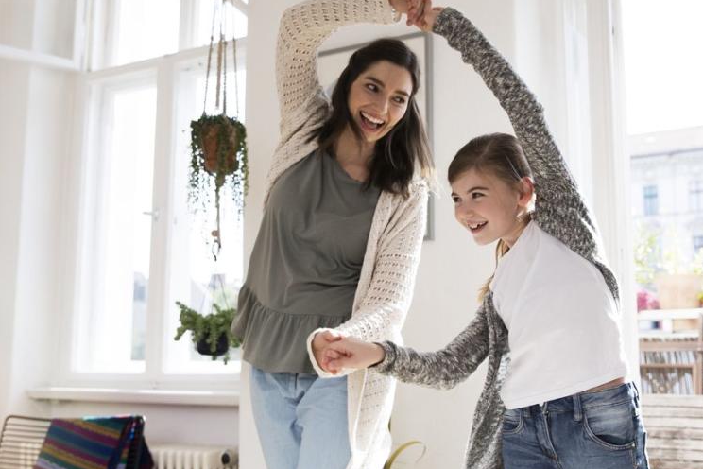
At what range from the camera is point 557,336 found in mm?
1477

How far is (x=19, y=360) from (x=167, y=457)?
105cm

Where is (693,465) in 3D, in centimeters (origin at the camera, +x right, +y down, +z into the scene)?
(163, 110, 434)

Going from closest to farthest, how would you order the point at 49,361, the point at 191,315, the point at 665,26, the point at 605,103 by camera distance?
the point at 605,103 → the point at 191,315 → the point at 49,361 → the point at 665,26

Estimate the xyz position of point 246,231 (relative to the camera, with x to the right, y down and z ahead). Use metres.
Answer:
(-0.38, -0.01, 3.22)

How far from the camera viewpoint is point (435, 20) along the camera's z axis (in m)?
1.76

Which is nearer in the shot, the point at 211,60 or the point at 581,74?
the point at 581,74

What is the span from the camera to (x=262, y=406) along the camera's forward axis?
5.86 feet

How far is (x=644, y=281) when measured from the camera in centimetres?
579

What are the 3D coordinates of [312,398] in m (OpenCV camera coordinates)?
(-0.07, 0.31, 1.72)

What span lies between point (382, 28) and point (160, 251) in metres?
1.54

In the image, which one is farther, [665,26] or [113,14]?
[665,26]

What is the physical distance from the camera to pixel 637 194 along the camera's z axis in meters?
13.8

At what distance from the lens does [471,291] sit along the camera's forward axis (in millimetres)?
2738

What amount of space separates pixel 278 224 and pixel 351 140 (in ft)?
0.83

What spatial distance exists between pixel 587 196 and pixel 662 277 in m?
2.92

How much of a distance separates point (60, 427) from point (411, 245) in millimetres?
2153

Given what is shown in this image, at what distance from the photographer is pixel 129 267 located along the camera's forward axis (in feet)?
13.9

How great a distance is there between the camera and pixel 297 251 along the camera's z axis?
1827 millimetres

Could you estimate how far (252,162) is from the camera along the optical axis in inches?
128

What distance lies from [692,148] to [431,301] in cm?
978

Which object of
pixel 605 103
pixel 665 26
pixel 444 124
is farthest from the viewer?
pixel 665 26

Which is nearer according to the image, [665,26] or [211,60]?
[211,60]
